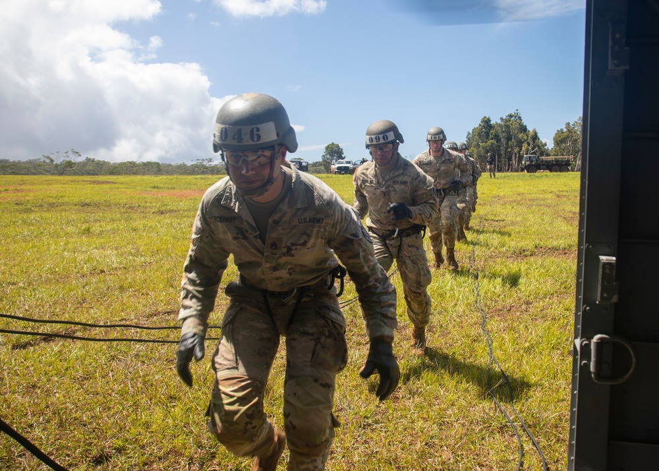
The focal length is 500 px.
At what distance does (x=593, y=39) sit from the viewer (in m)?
1.90

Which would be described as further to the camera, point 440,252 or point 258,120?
point 440,252

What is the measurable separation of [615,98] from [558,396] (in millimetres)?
2924

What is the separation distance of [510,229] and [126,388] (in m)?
10.9

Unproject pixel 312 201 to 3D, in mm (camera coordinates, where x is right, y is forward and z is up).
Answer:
(-97, 2896, 195)

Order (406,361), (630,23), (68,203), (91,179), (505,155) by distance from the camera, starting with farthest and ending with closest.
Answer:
1. (505,155)
2. (91,179)
3. (68,203)
4. (406,361)
5. (630,23)

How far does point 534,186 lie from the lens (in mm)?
31703

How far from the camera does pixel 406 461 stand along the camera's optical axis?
3318 millimetres

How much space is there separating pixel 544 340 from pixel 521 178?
39.4m

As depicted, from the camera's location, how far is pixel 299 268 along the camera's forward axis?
302 centimetres

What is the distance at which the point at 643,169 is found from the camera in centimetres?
195

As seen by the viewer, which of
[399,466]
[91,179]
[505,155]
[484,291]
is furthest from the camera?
[505,155]

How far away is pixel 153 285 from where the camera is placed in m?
7.22

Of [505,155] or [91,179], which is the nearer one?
[91,179]

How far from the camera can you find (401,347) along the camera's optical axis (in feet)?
16.8

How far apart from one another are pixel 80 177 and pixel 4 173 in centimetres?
2770

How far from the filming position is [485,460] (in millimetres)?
3371

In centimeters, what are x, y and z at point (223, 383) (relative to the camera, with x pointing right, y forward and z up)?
(-57, 271, -80)

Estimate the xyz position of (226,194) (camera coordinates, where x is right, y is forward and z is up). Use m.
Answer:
(-0.61, 2.99, 0.24)

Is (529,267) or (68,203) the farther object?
(68,203)

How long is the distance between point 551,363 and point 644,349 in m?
2.83

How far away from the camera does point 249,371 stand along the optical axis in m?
2.75

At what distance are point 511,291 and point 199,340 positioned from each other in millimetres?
5405
